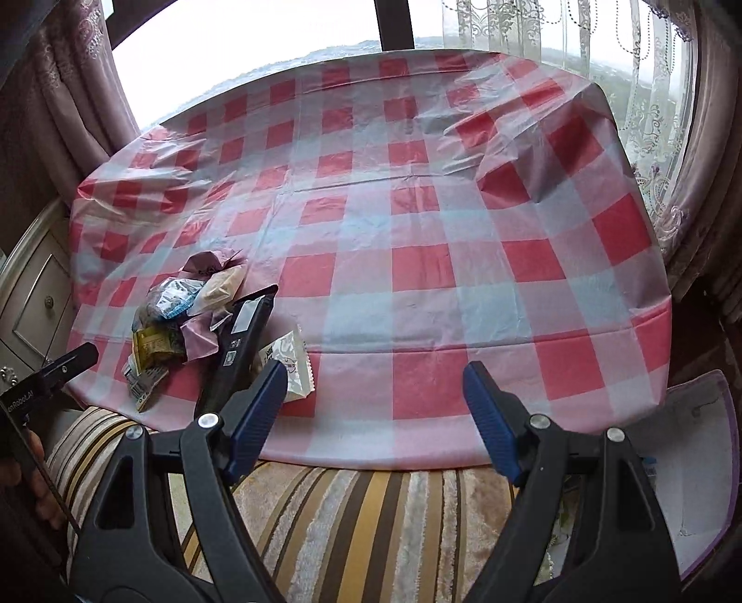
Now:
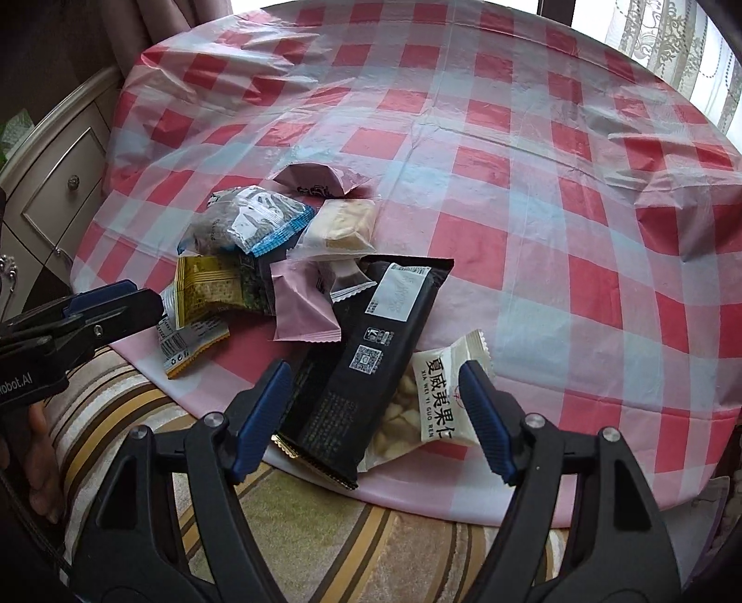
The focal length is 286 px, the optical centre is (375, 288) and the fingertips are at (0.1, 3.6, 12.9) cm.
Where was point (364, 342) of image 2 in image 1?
[229, 349]
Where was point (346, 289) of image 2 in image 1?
[218, 322]
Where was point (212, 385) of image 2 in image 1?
[167, 409]
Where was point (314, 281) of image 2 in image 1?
[204, 324]
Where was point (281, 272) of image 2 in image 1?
[185, 323]
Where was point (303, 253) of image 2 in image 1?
[195, 309]
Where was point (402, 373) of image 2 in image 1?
[251, 361]
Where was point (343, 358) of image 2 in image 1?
[221, 362]
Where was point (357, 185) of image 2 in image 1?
[230, 258]
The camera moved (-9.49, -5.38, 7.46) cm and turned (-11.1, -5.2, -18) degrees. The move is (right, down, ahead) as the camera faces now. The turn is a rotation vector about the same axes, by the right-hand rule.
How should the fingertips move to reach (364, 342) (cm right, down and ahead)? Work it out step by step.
In image 1: (229, 349)
Lens distortion: too large to triangulate
Depth by eye ≈ 13.9 cm
Right of the camera = (x − centre x) × depth ÷ focal length = (364 − 375) × 13.9 ÷ 286 = -0.5 cm
Down from the camera = (y − centre y) × depth ÷ focal length = (342 − 288) × 13.9 ÷ 286 = 2.6 cm
Offset = (right, down, depth) − fingertips = (-0.5, 2.6, 13.9) − (0.1, 3.6, 12.9) = (-0.6, -1.0, 1.0) cm
Would the fingertips close on that exact spot? maybe
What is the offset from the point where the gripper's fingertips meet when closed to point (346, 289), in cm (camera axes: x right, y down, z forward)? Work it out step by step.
In image 1: (218, 322)
Lens distortion: too large to triangulate
Depth by eye ≈ 15.3 cm
Right of the camera = (x − centre x) × depth ÷ focal length = (346 − 375) × 15.3 ÷ 286 = -1.6 cm
Down from the camera = (y − centre y) × depth ÷ focal length = (289 − 288) × 15.3 ÷ 286 = 0.1 cm
Offset = (right, down, depth) − fingertips = (-1.6, 0.1, 15.3) − (0.1, 3.6, 12.9) = (-1.7, -3.5, 2.4) cm
Would the fingertips close on that exact spot? no
